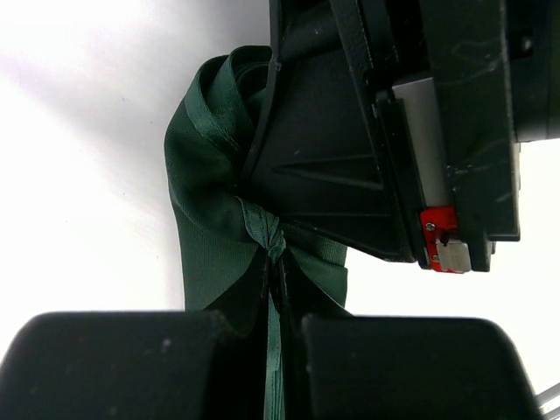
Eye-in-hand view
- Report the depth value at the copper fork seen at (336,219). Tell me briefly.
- I can't see the copper fork here.
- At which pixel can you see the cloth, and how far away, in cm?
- (205,176), 13.2 cm
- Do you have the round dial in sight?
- no
